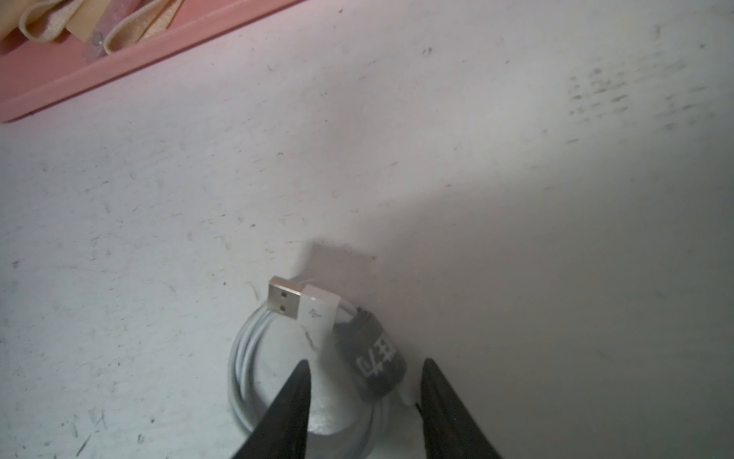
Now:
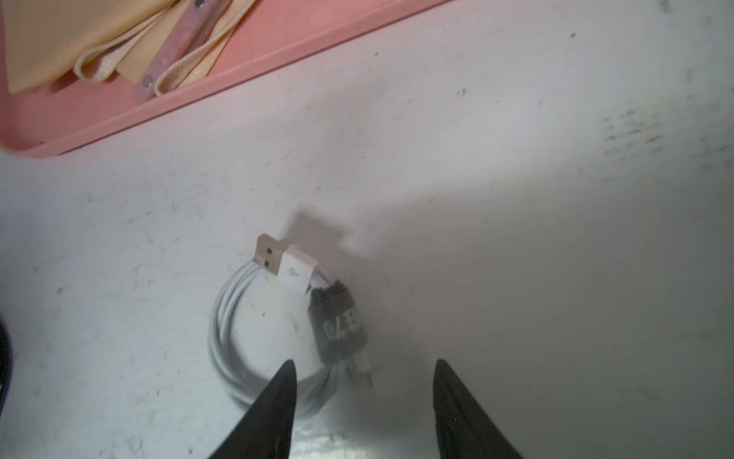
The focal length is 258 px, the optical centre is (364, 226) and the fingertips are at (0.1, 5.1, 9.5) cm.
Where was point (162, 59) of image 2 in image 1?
[112, 14]
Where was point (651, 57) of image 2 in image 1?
[621, 11]
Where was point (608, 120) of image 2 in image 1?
[574, 79]
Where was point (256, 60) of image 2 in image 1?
[214, 15]
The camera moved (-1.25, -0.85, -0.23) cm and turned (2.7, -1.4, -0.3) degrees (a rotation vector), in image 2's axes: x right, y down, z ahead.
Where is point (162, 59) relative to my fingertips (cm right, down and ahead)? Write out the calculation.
In image 1: (112, 14)
Lens distortion: small
With the camera's turn undone = (112, 14) rotated by (-2.7, 1.4, 0.3) degrees = (134, 37)
Shift in x = 134 - 162 = -28 px
Pixels from centre = 134 - 364 = -230 px
Depth = (focal length · move right - pixels from centre · move ahead) / shift = (258 · (-1.25) - (-230) · (-0.23)) / (-28) = (-322.5 - 52.9) / (-28) = -375.4 / (-28) = 13.4 cm
Right of the camera ≈ -10.6 cm
Down from the camera ≈ -8.2 cm
From the fingertips = (right, down, depth) - fingertips = (-10.6, -8.2, 13.4) - (0.1, 5.1, 9.5) = (-10.7, -13.3, 3.9) cm
Between the fingers? no
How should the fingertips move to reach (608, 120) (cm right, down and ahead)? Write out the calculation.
In image 1: (574, 79)
Lens distortion: small
With the camera's turn undone = (574, 79) rotated by (-2.7, 1.4, 0.3) degrees = (580, 93)
Shift in x = 580 - 608 = -28 px
Pixels from centre = 580 - 364 = 216 px
Depth = (focal length · move right - pixels from centre · move ahead) / shift = (258 · (-1.25) - 216 · (-0.23)) / (-28) = (-322.5 - (-49.68)) / (-28) = -272.82 / (-28) = 9.7 cm
Right of the camera ≈ 9.2 cm
Down from the camera ≈ -3.8 cm
From the fingertips = (right, down, depth) - fingertips = (9.2, -3.8, 9.7) - (0.1, 5.1, 9.5) = (9.1, -8.9, 0.2) cm
Between the fingers? no
